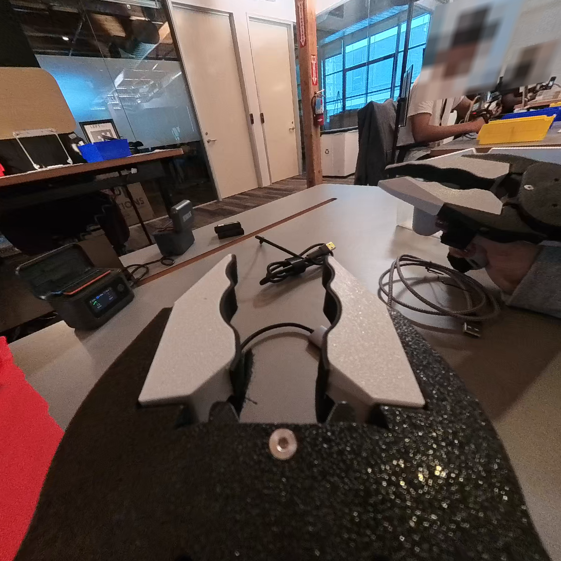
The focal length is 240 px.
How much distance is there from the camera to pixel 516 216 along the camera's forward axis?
0.186 metres

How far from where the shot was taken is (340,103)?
4994mm

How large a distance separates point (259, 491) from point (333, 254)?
1.114 ft

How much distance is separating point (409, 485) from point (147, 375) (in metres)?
0.067

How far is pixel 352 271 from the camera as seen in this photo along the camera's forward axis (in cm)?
33.3

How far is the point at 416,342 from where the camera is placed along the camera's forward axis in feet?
0.256

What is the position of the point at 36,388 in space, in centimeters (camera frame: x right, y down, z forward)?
(-23.6, 10.4, 22.8)

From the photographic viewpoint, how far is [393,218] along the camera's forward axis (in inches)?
18.98

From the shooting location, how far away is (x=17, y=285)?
366 millimetres

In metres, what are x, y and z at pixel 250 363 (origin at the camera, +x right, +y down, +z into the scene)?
(-0.028, 0.078, 0.222)

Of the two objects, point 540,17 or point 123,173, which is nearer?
point 123,173

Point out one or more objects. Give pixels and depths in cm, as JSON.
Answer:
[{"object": "grey tabletop", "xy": [364, 218], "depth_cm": 50.5}, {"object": "gold plug", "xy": [331, 247], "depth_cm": 35.6}]

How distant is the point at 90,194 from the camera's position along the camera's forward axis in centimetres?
132.8

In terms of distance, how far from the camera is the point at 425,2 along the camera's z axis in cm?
429.3

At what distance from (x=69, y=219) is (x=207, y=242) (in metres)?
1.339

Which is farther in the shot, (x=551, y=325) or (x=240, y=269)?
(x=240, y=269)

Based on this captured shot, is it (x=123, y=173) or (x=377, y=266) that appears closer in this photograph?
(x=377, y=266)

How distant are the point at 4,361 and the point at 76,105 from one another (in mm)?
3880
